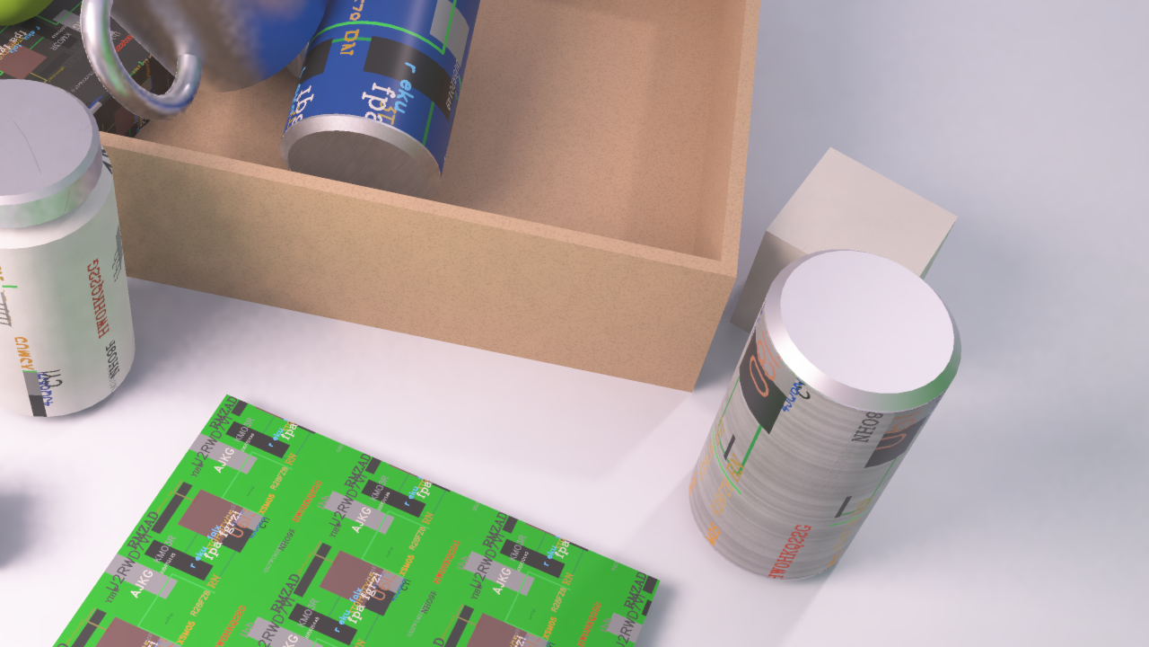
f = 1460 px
Input: What is the direct line distance between the spot at (156, 204) and the can at (820, 411)? Answer in a sentence.
Output: I get 10.3 inches.
Input: Assess if the spot at (471, 151) is at a larger distance from the camera than the spot at (828, 442). (Y/N)
Output: Y
Input: closest to cam between the spot at (179, 590) and the spot at (569, 36)? Answer in a sentence.
Output: The spot at (179, 590) is closest.
Input: Depth-wise, which is further back, the spot at (421, 438) or the can at (820, 411)? Answer in a sentence.
Output: The spot at (421, 438) is farther.
Input: Depth to the spot at (276, 606), please. Tell me briefly.
Output: Maybe 19.8 inches.
